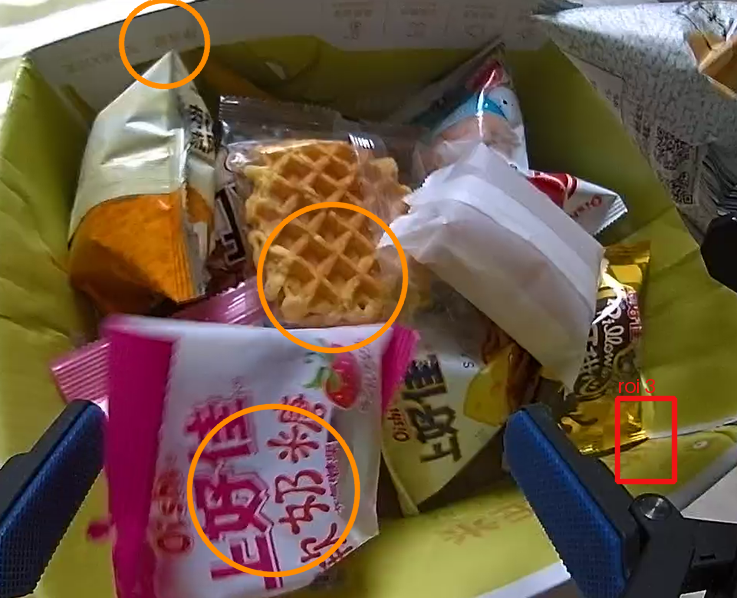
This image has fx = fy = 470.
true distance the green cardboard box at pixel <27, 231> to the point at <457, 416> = 20.2cm
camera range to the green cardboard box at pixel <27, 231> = 15.5cm
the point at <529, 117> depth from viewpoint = 28.6cm
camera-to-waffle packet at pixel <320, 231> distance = 18.3cm
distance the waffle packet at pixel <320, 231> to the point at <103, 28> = 14.2cm
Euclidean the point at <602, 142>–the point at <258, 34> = 20.3cm
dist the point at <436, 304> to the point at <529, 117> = 16.7cm
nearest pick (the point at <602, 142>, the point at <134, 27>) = The point at <134, 27>
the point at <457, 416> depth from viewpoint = 20.6cm
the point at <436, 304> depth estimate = 20.2cm
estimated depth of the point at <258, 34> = 20.6cm
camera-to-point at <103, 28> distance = 16.7cm
